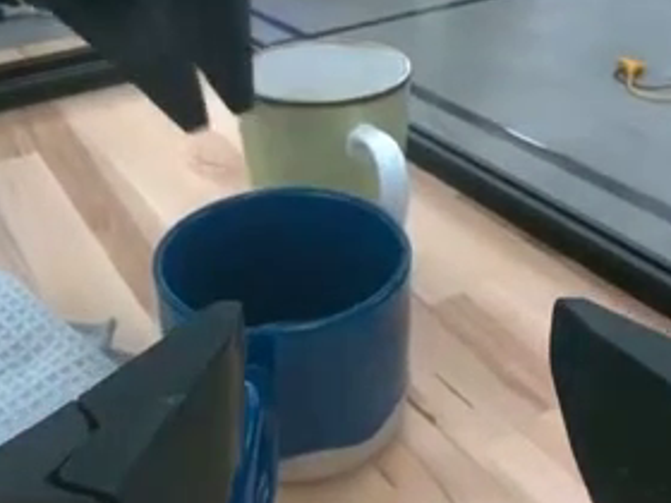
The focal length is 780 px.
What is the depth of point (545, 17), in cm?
350.4
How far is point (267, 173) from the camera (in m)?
0.402
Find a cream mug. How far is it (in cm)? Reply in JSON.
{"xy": [324, 125], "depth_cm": 38.5}
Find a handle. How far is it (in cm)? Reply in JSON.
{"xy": [372, 142], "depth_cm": 37.3}
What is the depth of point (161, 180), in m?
0.560
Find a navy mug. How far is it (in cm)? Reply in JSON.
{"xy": [291, 250], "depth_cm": 37.0}
